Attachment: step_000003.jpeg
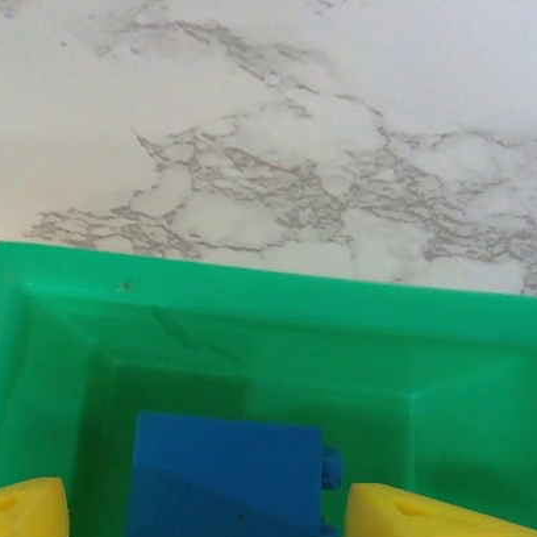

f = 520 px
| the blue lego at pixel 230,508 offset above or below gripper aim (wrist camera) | down by 0.004 metres |
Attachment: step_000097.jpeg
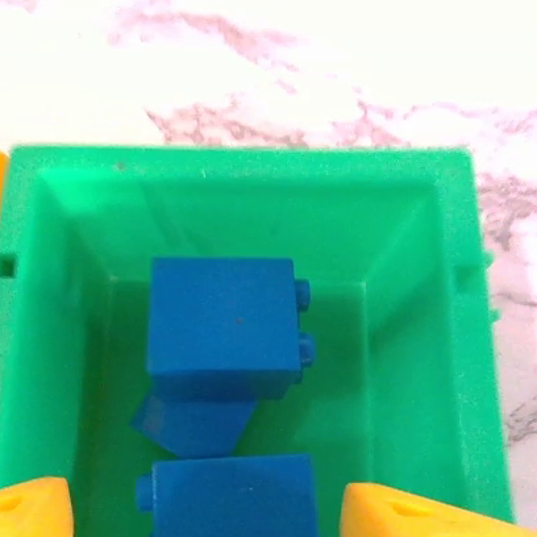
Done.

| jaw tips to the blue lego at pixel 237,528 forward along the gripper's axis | 0.018 metres |
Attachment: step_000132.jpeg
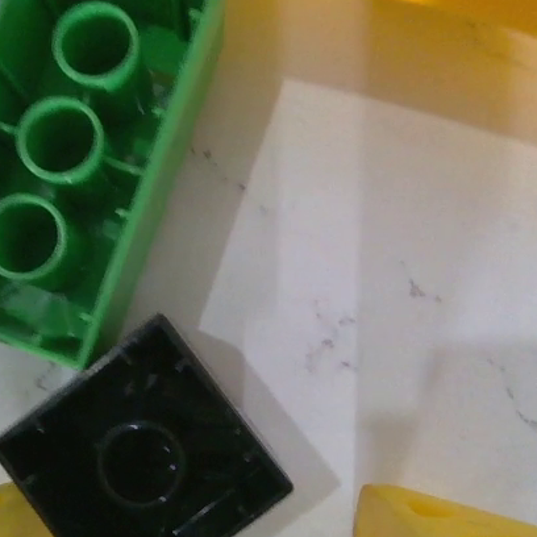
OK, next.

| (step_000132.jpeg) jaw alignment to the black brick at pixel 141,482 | left by 0.010 metres and up by 0.016 metres |
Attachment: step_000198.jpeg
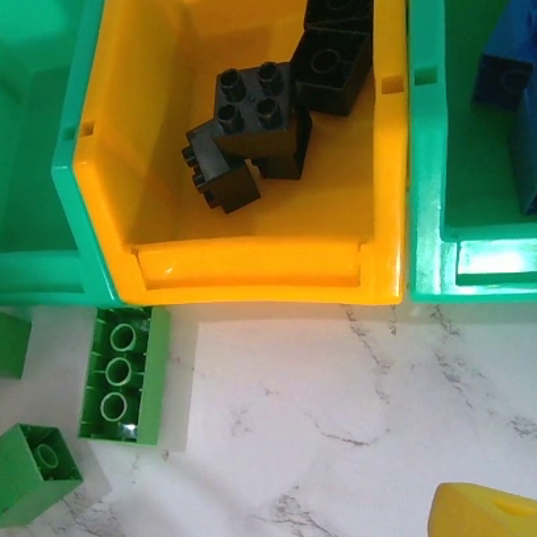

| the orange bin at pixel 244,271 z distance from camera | 0.208 metres |
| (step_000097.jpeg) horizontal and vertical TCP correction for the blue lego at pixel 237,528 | right by 0.007 metres and down by 0.024 metres |
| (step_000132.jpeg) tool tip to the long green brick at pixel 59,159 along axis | 0.024 metres |
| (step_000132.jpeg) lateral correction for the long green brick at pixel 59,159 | left |
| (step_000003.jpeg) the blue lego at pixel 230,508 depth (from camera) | 0.099 metres |
